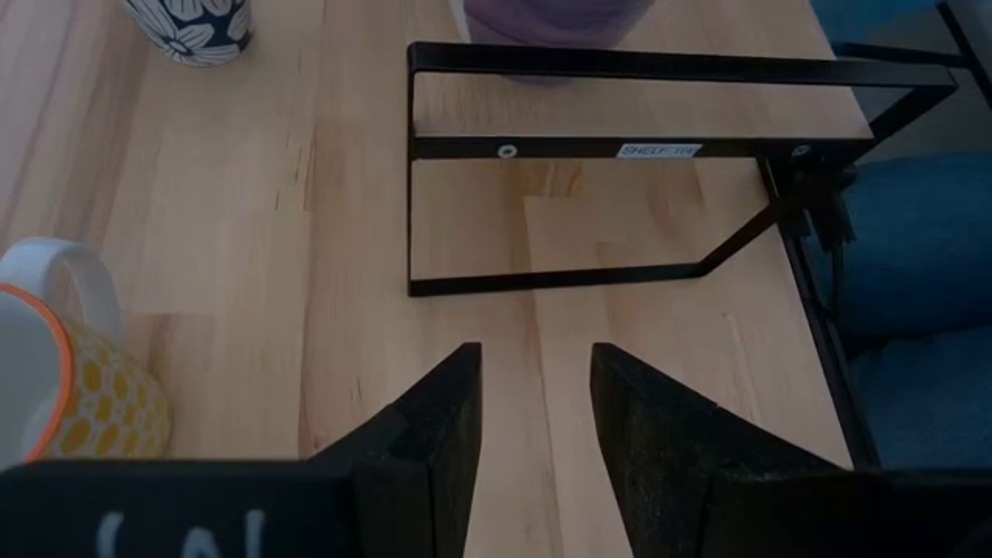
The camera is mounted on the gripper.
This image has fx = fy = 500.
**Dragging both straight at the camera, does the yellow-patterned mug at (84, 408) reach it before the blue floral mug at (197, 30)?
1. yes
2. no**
1

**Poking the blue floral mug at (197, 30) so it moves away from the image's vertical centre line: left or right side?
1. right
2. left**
1

